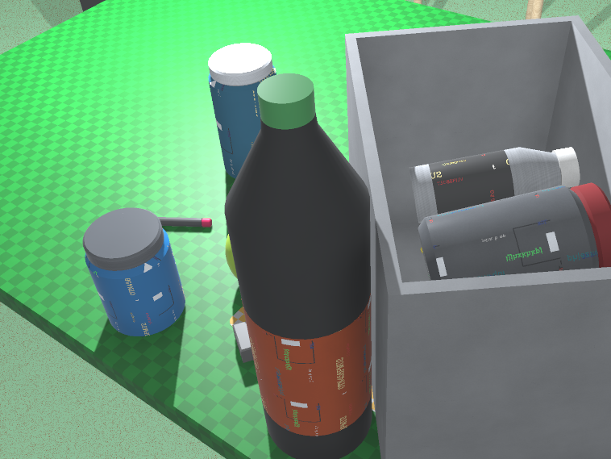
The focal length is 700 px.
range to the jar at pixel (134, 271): 59.4 centimeters
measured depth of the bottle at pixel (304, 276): 40.2 centimeters
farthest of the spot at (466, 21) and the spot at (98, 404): the spot at (98, 404)
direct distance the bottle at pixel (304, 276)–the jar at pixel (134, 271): 24.1 centimeters
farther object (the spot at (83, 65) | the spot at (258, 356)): the spot at (83, 65)
